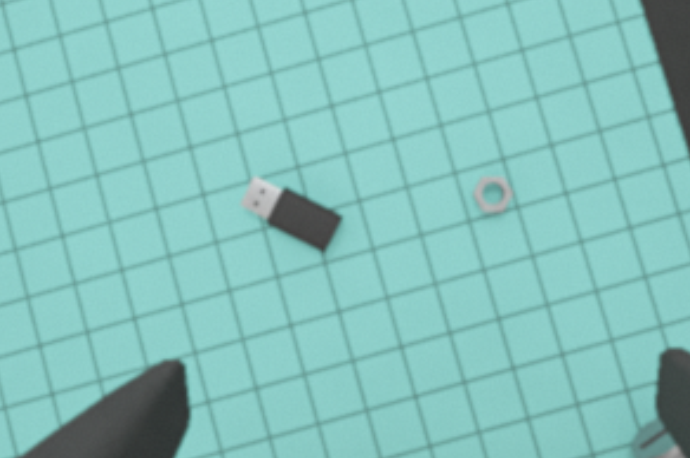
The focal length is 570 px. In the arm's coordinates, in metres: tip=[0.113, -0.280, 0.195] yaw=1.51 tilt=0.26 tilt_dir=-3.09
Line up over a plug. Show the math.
Plug: at (294, 213)
Where the gripper would land: (411, 285)
Error right in the image ≈ -0.044 m
Error up in the image ≈ 0.029 m
Image right, in the arm's axes = (cos(yaw), sin(yaw)) = (cos(1.51), sin(1.51)) = (0.061, 0.998)
Image up, in the arm's axes = (-sin(yaw), cos(yaw)) = (-0.998, 0.061)
Move = error right × image right + error up × image up = -0.044 × (0.061, 0.998) + 0.029 × (-0.998, 0.061) = (-0.032, -0.042) m
New position = tip + move = (0.113, -0.280) + (-0.032, -0.042) = (0.081, -0.322) m
Length of the move = √((-0.032)² + (-0.042)²) = 0.053 m
Already lined up (within 0.02 m)? 0.053 ≥ 0.02, so no
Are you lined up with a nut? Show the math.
Nut: at (504, 192)
Where the gripper would land: (411, 285)
Error right in the image ≈ 0.035 m
Error up in the image ≈ 0.035 m
Image right, in the arm's axes = (cos(yaw), sin(yaw)) = (cos(1.51), sin(1.51)) = (0.061, 0.998)
Image up, in the arm's axes = (-sin(yaw), cos(yaw)) = (-0.998, 0.061)
Move = error right × image right + error up × image up = 0.035 × (0.061, 0.998) + 0.035 × (-0.998, 0.061) = (-0.033, 0.037) m
New position = tip + move = (0.113, -0.280) + (-0.033, 0.037) = (0.080, -0.243) m
Length of the move = √((-0.033)² + 0.037²) = 0.050 m
Lined up (within 0.02 m)? 0.050 ≥ 0.02, so no
